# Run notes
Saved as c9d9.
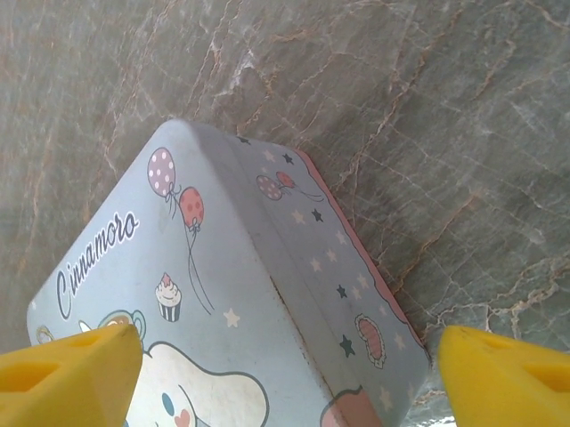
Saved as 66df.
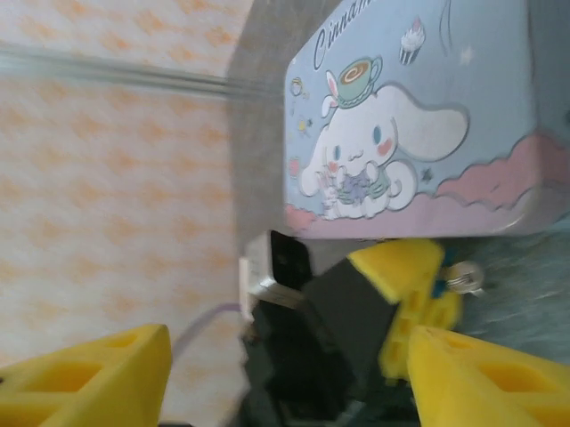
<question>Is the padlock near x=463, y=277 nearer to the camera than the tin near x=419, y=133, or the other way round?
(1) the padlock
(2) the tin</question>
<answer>(2)</answer>
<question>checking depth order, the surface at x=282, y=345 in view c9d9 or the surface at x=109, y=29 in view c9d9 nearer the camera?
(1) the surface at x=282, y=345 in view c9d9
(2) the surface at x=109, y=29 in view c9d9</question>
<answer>(1)</answer>
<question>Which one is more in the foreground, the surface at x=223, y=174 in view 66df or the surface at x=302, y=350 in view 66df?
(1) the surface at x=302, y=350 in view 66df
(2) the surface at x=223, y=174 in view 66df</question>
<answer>(1)</answer>
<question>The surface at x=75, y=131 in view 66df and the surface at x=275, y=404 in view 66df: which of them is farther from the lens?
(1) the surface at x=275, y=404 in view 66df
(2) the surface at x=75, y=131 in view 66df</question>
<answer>(2)</answer>
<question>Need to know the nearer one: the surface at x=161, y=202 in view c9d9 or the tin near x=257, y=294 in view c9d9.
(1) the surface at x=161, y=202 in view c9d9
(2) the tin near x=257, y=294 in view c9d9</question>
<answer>(2)</answer>
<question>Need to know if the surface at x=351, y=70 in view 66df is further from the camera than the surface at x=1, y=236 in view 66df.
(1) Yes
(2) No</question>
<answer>(2)</answer>
